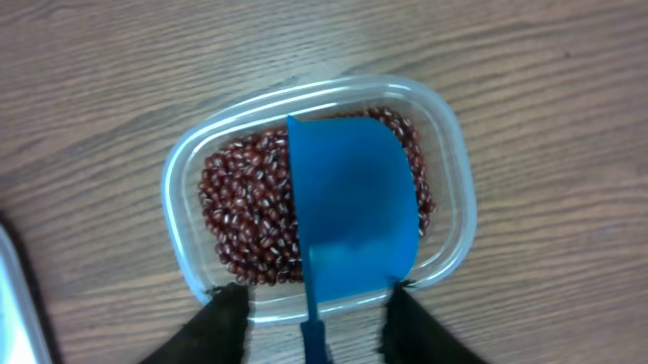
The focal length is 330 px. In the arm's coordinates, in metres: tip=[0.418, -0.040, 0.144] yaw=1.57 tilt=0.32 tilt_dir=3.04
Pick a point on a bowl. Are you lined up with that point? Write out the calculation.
Bowl: pixel (316, 100)
Going straight down, the gripper lands at: (315, 204)
Gap right in the image ≈ -0.001 m
Gap up in the image ≈ 0.068 m
Image right, in the arm's axes = (cos(yaw), sin(yaw)) = (cos(1.57), sin(1.57)) = (0.001, 1.000)
Image up, in the arm's axes = (-sin(yaw), cos(yaw)) = (-1.000, 0.001)
Move = gap right × image right + gap up × image up = -0.001 × (0.001, 1.000) + 0.068 × (-1.000, 0.001) = (-0.068, -0.001) m
Target = tip + move = (0.418, -0.040) + (-0.068, -0.001) = (0.350, -0.041) m
Length of the move = √((-0.068)² + (-0.001)²) = 0.068 m
Lined up (within 0.02 m)? 0.068 ≥ 0.02, so no
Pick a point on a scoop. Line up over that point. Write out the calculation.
Scoop: pixel (354, 193)
Going straight down, the gripper lands at: (315, 204)
Gap right in the image ≈ 0.013 m
Gap up in the image ≈ 0.027 m
Image right, in the arm's axes = (cos(yaw), sin(yaw)) = (cos(1.57), sin(1.57)) = (0.001, 1.000)
Image up, in the arm's axes = (-sin(yaw), cos(yaw)) = (-1.000, 0.001)
Move = gap right × image right + gap up × image up = 0.013 × (0.001, 1.000) + 0.027 × (-1.000, 0.001) = (-0.027, 0.013) m
Target = tip + move = (0.418, -0.040) + (-0.027, 0.013) = (0.391, -0.027) m
Length of the move = √((-0.027)² + 0.013²) = 0.030 m
Already lined up (within 0.02 m)? 0.030 ≥ 0.02, so no
